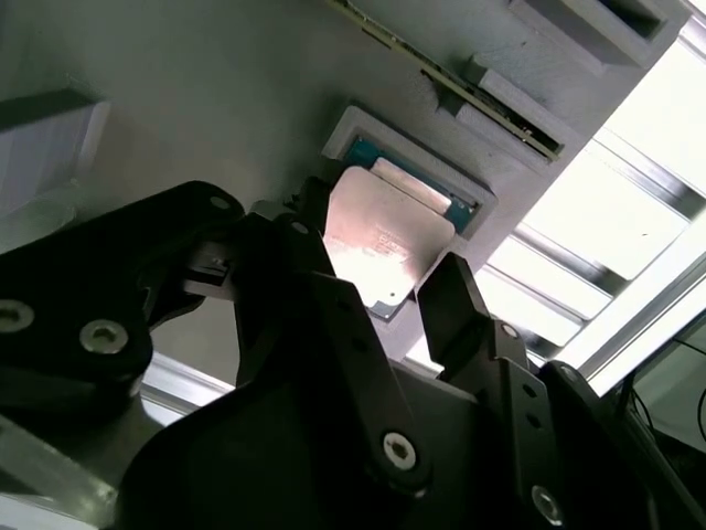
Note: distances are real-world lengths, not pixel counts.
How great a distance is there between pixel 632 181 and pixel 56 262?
0.581 ft

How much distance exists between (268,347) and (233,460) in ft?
0.120

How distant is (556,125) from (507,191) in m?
0.035

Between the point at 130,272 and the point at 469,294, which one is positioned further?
the point at 469,294

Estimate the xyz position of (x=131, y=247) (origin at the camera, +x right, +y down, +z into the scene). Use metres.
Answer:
(-0.043, -0.003, 0.085)

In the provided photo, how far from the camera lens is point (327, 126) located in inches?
5.73

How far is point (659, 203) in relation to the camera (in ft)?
0.531

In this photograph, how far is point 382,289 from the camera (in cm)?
15.7

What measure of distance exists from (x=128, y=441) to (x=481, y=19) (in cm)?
13.9

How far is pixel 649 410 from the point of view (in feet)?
3.781

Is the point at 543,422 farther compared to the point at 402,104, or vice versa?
the point at 402,104

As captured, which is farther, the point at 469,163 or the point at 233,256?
the point at 469,163

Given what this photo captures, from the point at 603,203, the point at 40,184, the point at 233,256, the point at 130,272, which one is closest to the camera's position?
the point at 130,272

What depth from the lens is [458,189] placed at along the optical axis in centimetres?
14.2

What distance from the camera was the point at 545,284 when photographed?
0.179 meters

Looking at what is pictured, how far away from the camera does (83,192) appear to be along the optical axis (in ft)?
0.513

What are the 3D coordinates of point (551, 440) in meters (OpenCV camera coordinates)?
(0.038, 0.034, 0.083)

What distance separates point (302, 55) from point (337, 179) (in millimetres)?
39

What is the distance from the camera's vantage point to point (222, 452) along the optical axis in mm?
60

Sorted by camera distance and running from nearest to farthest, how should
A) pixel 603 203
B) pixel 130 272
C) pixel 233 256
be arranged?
pixel 130 272, pixel 233 256, pixel 603 203

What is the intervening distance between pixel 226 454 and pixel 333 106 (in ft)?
0.371

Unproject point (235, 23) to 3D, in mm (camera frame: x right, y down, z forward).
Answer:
(-35, -72, 131)

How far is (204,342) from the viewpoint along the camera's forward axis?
189 millimetres
